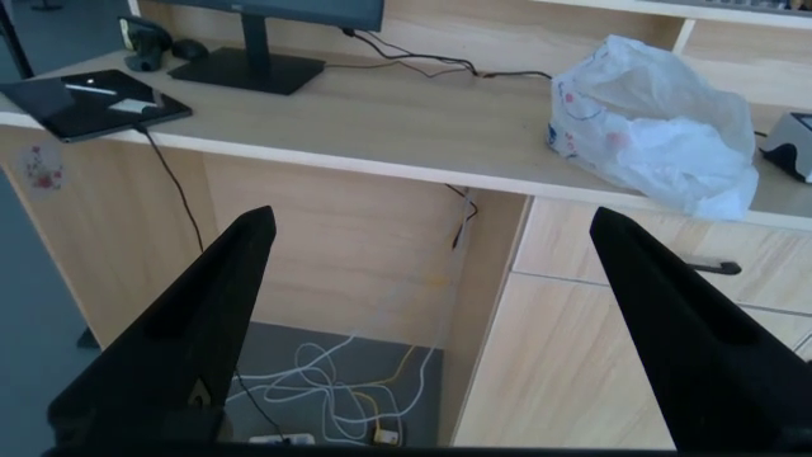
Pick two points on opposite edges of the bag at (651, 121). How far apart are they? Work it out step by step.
Real span ≈ 24.1 cm
Endpoints: (552, 79), (752, 165)
Apparent span = √((752 − 552)² + (165 − 79)²) = 218 px
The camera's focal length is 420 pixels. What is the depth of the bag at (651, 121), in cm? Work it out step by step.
Distance = focal length × real span ÷ apparent span = 420 × 24.1 ÷ 218 = 46.4 cm
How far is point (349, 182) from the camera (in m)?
1.051
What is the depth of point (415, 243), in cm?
115.3
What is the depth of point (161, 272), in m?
0.978
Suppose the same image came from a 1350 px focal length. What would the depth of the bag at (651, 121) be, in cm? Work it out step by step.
Distance = focal length × real span ÷ apparent span = 1350 × 24.1 ÷ 218 = 149.2 cm
